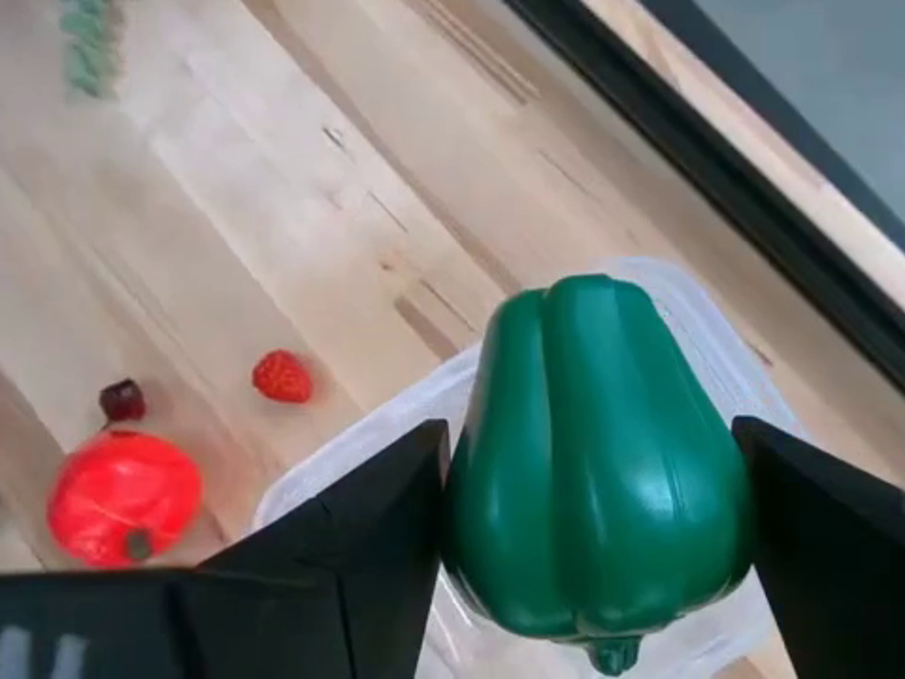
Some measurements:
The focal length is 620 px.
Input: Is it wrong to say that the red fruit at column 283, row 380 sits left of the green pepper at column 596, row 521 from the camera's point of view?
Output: No.
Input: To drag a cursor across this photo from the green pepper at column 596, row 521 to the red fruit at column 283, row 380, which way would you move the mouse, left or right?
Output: Left.
